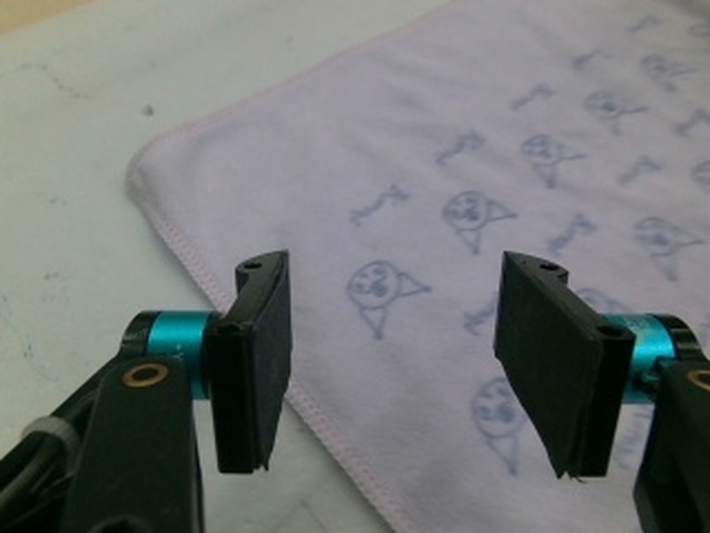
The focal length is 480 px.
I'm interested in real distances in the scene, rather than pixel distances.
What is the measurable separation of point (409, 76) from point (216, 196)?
4.58 inches

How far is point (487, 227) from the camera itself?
0.196 metres

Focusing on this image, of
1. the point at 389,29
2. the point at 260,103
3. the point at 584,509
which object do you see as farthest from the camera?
the point at 389,29

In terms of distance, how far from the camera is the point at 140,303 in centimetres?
16.9

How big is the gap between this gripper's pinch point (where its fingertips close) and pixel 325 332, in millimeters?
60

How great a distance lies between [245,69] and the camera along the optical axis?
0.236m

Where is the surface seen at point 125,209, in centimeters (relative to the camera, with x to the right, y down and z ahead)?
(-9.1, -2.2, 18.9)

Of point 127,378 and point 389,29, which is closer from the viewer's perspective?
point 127,378

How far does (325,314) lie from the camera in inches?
6.76

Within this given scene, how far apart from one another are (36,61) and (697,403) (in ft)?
0.936

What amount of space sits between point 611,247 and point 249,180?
0.150 metres

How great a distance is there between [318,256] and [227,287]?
36mm

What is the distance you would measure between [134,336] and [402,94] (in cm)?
19.3

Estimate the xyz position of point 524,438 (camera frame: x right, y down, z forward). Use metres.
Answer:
(0.054, 0.055, 0.153)

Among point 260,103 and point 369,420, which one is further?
point 260,103

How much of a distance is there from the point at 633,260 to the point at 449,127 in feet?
0.318

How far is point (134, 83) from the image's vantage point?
227 millimetres

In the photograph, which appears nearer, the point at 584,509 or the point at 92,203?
the point at 584,509

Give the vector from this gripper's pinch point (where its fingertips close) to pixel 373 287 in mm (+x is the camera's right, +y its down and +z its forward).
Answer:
(-1, 0, 65)

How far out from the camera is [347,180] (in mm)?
204

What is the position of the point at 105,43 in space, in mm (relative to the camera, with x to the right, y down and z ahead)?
(-126, -113, 240)

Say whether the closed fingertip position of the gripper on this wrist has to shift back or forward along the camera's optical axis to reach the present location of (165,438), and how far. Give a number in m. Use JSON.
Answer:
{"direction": "back", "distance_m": 0.059}

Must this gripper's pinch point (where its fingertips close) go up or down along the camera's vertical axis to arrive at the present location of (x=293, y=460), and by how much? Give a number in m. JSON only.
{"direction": "down", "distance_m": 0.052}

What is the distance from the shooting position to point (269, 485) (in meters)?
0.143

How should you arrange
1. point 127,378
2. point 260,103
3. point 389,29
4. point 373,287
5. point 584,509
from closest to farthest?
point 127,378, point 584,509, point 373,287, point 260,103, point 389,29

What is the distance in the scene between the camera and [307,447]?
5.87 inches

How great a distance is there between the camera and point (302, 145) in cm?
21.3
